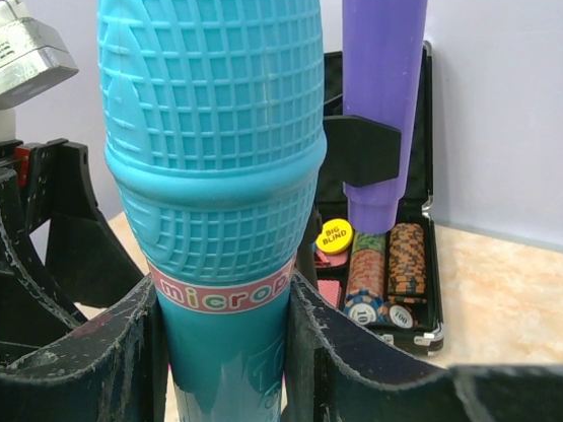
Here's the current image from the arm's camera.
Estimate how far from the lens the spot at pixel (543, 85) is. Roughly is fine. Close to 49 centimetres.
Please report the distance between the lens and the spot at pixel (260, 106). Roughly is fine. It's 7 centimetres away.
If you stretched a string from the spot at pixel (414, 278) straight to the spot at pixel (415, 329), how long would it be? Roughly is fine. Approximately 7 centimetres.
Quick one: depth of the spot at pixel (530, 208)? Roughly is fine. Its depth is about 57 centimetres.
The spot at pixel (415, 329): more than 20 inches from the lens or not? no
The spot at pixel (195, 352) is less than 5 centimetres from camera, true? no
